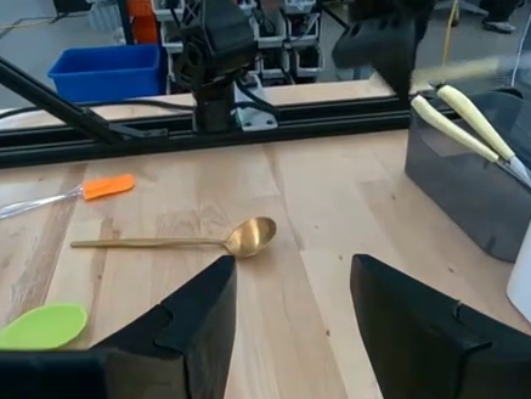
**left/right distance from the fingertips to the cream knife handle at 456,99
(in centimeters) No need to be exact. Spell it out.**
right by twenty-one centimetres

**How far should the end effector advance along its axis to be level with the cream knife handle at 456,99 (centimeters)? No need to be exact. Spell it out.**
thirty-five centimetres

